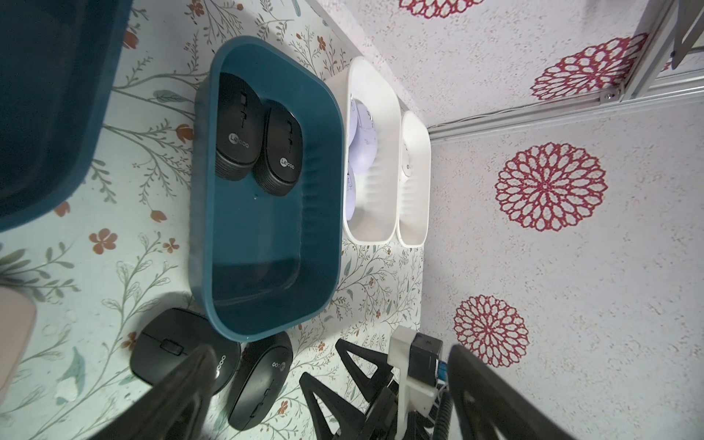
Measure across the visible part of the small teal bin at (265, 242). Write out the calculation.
Physical size ≈ 24.6 cm
Edge pixels: (261, 338), (273, 47)
Size in the image = √((273 − 261)² + (338 − 47)²) = 291 px
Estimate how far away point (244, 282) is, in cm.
26.9
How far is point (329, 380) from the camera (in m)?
0.395
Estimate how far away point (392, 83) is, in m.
0.563
